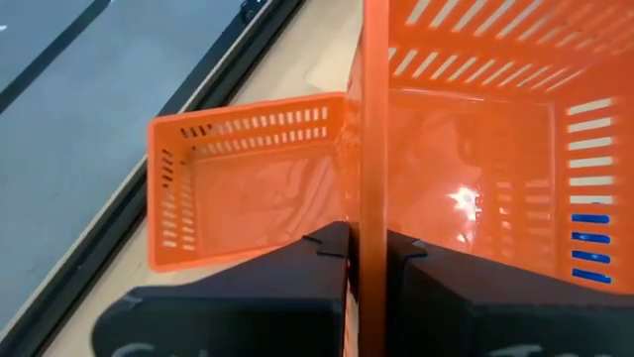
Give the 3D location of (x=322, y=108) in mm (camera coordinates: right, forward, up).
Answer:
(2, 239, 54)

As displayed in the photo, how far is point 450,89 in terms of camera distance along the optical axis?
20.9 cm

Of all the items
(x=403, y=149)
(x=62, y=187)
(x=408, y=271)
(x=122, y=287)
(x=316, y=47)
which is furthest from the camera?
(x=62, y=187)

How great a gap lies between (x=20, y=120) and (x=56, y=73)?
9.20 inches

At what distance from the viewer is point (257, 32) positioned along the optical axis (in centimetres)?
29.6

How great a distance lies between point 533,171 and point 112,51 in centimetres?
163.5

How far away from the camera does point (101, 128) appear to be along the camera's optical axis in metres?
1.258

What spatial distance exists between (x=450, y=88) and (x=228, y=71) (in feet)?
0.613

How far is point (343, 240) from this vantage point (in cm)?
7.9

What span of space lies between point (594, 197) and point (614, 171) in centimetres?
2.0

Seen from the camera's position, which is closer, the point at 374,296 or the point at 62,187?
the point at 374,296

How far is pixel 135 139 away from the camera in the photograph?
125.9 cm

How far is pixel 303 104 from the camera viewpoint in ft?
0.753

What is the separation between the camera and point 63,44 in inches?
53.61

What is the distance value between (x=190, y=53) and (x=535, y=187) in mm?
1465

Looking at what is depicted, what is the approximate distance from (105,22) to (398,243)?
5.853 ft

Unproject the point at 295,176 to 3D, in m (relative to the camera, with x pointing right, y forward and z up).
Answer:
(-0.020, 0.266, 0.004)

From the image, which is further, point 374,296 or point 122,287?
point 122,287

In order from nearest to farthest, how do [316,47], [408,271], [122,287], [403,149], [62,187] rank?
1. [408,271]
2. [403,149]
3. [122,287]
4. [316,47]
5. [62,187]

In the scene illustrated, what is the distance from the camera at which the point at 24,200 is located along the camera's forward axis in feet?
3.819

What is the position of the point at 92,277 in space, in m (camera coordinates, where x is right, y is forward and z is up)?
(-0.170, 0.238, -0.072)

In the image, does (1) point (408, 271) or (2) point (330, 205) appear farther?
(2) point (330, 205)

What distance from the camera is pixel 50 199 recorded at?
1.170 metres
